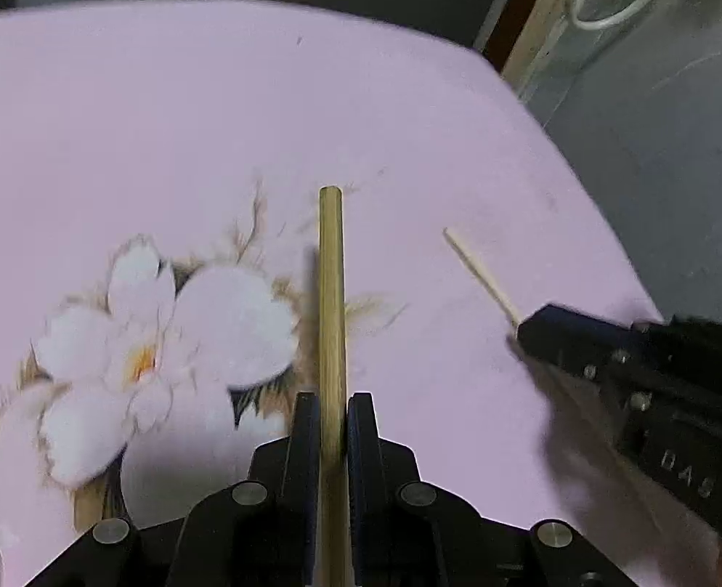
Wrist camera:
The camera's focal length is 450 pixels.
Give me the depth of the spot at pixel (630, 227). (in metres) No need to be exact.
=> 0.76
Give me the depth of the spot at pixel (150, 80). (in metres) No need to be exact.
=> 0.22
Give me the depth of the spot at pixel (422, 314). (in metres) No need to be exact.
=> 0.19
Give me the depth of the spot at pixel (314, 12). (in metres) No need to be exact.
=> 0.30
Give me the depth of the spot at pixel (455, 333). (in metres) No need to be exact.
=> 0.19
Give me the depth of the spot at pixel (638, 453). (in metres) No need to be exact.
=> 0.11
